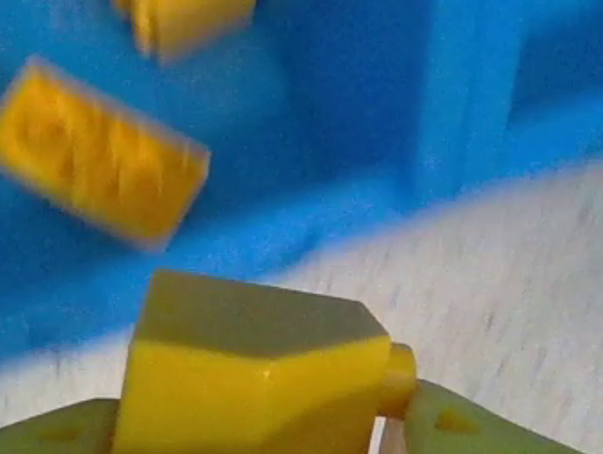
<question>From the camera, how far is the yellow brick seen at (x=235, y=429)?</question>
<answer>Approximately 7.0 cm.</answer>
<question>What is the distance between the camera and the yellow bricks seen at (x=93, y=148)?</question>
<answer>I'd estimate 20.9 cm.</answer>
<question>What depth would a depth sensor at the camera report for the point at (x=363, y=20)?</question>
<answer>Close to 17.3 cm.</answer>
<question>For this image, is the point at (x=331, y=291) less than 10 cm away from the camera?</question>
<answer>No.</answer>
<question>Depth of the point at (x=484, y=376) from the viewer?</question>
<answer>Its depth is about 23.8 cm.</answer>
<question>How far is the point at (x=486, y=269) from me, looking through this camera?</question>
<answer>Looks like 24.5 cm.</answer>
